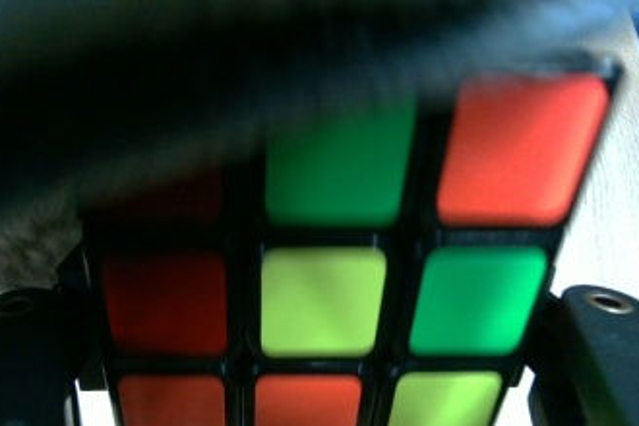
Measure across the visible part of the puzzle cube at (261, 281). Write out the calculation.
Physical span ≈ 7.2 cm
Edges: (100, 296), (555, 256)
Apparent span = √((555 - 100)² + (296 - 256)²) = 457 px
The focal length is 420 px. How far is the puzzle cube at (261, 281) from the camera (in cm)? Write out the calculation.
Distance = focal length · physical span / apparent span = 420 · 7.2 / 457 = 6.6 cm
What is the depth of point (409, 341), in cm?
7.0
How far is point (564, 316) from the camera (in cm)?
6.8
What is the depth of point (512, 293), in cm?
6.6
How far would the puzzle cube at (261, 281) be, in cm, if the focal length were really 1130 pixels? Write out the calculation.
Distance = focal length · physical span / apparent span = 1130 · 7.2 / 457 = 17.8 cm
